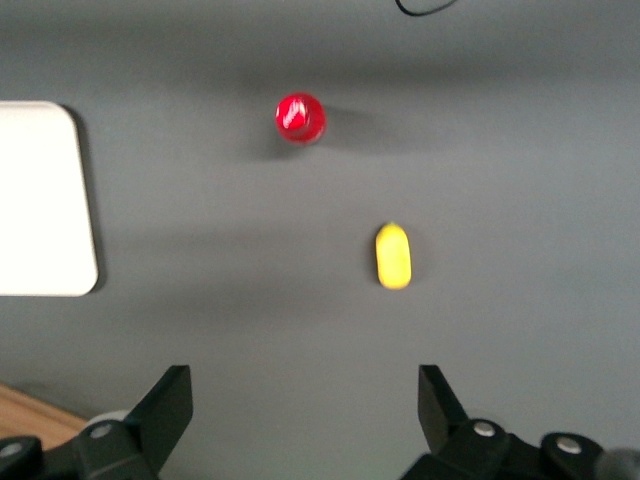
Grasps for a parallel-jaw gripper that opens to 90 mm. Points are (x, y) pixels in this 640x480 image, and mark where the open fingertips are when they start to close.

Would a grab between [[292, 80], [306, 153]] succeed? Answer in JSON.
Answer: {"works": true}

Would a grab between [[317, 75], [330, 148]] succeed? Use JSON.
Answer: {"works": false, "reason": "slips"}

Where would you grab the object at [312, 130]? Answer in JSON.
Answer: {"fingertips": [[269, 128], [326, 111]]}

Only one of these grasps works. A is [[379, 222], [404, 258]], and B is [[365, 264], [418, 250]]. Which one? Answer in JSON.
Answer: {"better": "B", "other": "finger_hits_object"}

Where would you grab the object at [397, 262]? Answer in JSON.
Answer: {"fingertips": [[368, 257], [414, 251]]}

